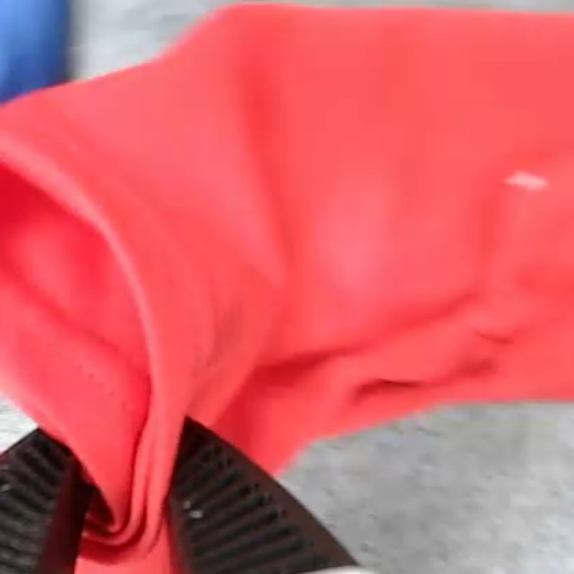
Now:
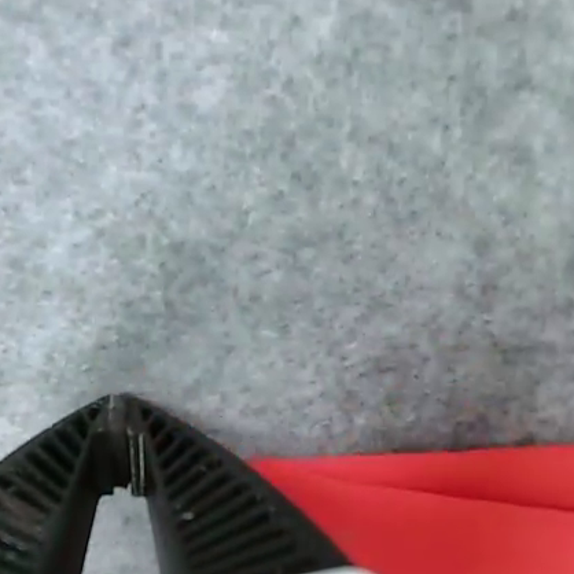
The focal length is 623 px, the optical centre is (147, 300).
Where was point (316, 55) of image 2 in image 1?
out of view
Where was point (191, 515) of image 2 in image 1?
on the gripper
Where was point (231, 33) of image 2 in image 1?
out of view
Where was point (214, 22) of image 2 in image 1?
out of view
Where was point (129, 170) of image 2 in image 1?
out of view
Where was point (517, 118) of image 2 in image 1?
out of view
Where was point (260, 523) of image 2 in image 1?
on the gripper
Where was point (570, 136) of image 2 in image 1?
out of view
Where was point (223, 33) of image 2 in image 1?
out of view
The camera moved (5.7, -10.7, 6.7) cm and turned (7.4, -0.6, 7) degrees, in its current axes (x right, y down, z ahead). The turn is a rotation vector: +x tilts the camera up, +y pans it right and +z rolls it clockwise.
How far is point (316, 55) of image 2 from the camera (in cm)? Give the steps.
Same point in image 1: out of view, so can't triangulate
Estimated depth ~ 10.8 cm
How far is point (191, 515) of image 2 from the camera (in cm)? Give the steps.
Same point in image 1: it moves with the camera, so can't triangulate
Estimated depth ~ 9.3 cm
